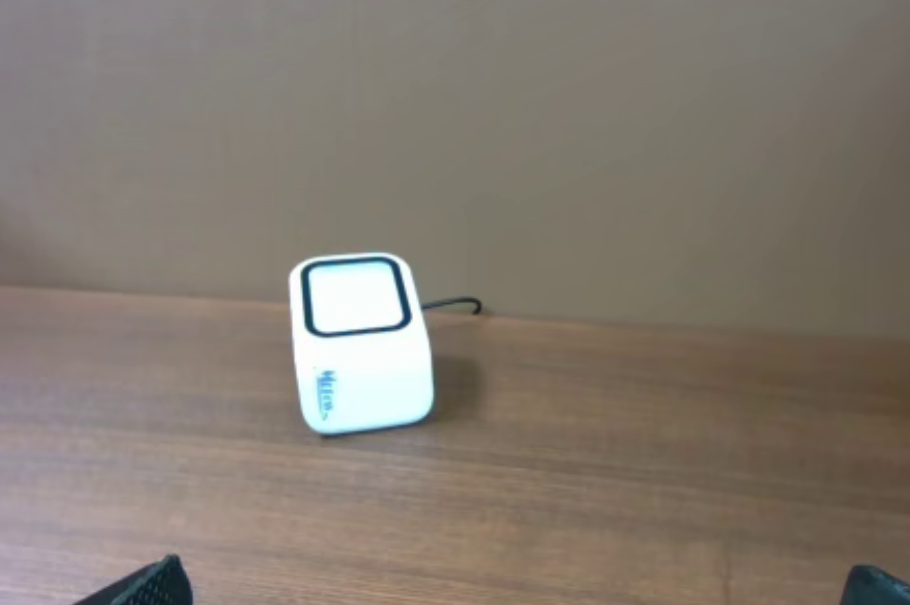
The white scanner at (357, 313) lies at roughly 46.9 centimeters from the camera.
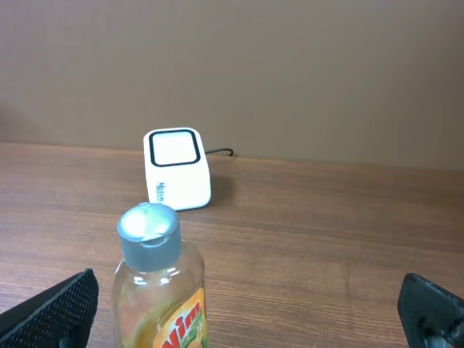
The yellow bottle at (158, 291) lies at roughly 16.2 centimeters from the camera.
